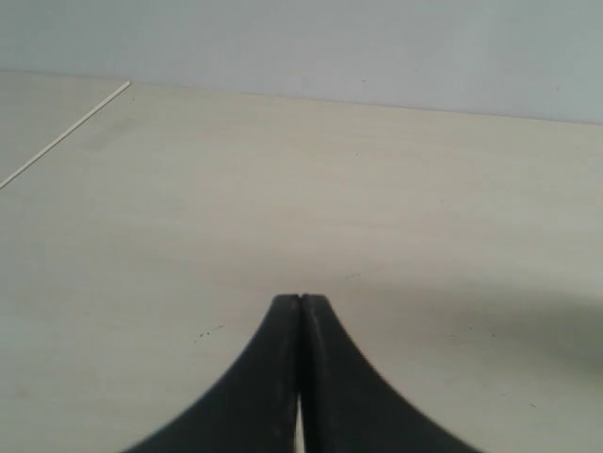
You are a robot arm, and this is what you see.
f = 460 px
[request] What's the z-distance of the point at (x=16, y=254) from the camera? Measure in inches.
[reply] approx. 15.3 inches
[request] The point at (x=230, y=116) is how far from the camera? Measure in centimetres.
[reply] approx. 61.7 centimetres
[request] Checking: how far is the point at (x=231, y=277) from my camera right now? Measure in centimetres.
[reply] approx. 37.3 centimetres
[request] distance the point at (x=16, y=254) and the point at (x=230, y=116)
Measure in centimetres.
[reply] approx. 31.3 centimetres
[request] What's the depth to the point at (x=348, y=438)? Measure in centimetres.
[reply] approx. 6.1 centimetres
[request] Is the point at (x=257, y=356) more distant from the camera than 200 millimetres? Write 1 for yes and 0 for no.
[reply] 0
